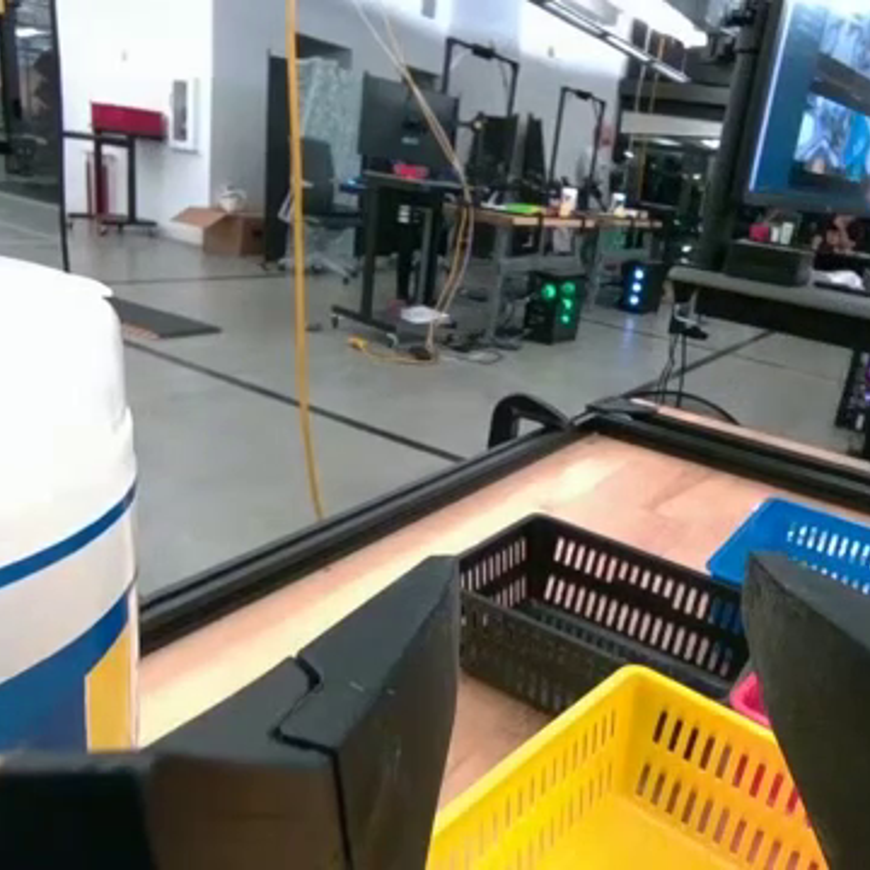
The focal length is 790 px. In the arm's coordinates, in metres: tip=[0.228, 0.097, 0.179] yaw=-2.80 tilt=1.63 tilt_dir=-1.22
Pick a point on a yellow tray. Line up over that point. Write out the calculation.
Yellow tray: at (644, 786)
Spot straight below the gripper: below the image
Offset right in the image ~ 0.065 m
Offset up in the image ~ 0.168 m
Image right, in the arm's axes = (cos(yaw), sin(yaw)) = (cos(-2.80), sin(-2.80)) = (-0.942, -0.335)
Image up, in the arm's axes = (-sin(yaw), cos(yaw)) = (0.335, -0.942)
Move = offset right * image right + offset up * image up = 0.065 * (-0.942, -0.335) + 0.168 * (0.335, -0.942) = (-0.005, -0.180) m
Goal = tip + move = (0.228, 0.097) + (-0.005, -0.180) = (0.223, -0.083) m
Length of the move = sqrt((-0.005)**2 + (-0.180)**2) = 0.180 m
Lined up before moving (within 0.02 m)? 0.180 >= 0.02, so no
